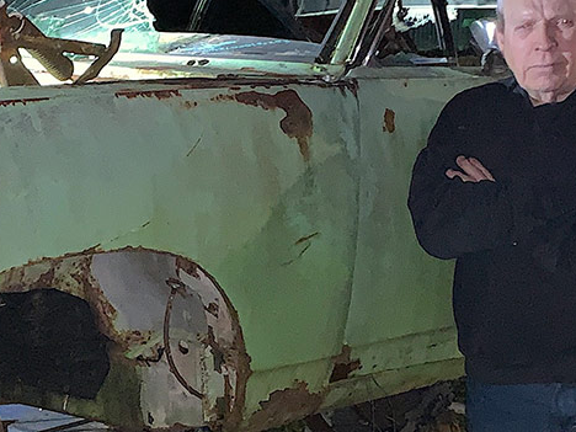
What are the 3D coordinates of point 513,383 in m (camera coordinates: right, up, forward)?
(0.43, -0.32, 2.58)

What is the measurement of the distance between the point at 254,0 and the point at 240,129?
5.17 feet

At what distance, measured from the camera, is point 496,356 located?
8.46 ft

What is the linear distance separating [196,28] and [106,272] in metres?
1.41

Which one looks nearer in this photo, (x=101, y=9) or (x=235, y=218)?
(x=235, y=218)

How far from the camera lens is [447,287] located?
3018mm

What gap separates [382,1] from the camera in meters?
3.16

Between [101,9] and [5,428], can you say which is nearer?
[5,428]

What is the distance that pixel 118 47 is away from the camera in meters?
3.01

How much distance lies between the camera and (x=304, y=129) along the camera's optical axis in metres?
2.67

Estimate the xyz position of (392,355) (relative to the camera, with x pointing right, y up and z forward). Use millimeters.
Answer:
(226, -306, 2920)

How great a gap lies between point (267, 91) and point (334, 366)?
1.96 feet

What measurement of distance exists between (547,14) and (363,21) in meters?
0.60

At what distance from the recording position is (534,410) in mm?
2588

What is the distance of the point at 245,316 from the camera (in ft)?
8.45

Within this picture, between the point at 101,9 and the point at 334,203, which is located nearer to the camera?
the point at 334,203

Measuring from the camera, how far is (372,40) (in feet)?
9.98

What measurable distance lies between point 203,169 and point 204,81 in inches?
10.3

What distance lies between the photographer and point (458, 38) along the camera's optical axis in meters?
3.94

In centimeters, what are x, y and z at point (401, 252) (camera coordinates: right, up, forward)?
(24, -8, 286)

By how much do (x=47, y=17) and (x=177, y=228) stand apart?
1168mm
